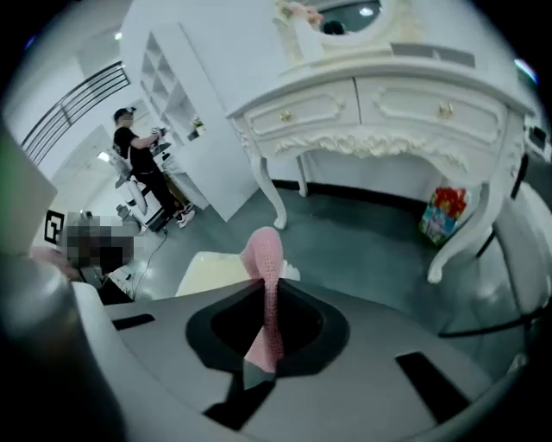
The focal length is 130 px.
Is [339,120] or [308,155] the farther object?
[308,155]

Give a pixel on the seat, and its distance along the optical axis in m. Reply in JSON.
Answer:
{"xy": [212, 268], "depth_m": 0.360}

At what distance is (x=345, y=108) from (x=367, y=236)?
69.4cm

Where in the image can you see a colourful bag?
(444,211)

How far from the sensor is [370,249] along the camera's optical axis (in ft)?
2.024

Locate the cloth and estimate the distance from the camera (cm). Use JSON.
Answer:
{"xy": [263, 255], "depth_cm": 10.1}

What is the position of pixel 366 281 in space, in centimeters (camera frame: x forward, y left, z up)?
(52.3, -46.0, -32.6)

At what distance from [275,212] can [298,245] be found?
0.387m

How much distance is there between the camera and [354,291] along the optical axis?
20.33 inches

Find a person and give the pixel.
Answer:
[143,164]

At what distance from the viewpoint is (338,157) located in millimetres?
762

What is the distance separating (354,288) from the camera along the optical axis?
0.526m

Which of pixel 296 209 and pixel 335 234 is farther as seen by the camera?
pixel 296 209

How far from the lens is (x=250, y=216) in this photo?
1.185 metres

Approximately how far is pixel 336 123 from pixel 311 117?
7.2 cm

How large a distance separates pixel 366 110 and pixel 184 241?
1738mm

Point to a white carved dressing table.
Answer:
(388, 111)

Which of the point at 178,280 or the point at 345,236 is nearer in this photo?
the point at 345,236

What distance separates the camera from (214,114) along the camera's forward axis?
88.1 cm

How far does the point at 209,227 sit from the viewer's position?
4.276ft

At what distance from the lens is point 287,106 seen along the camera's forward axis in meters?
0.313

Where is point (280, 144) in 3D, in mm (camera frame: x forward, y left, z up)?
(431, -28, 254)
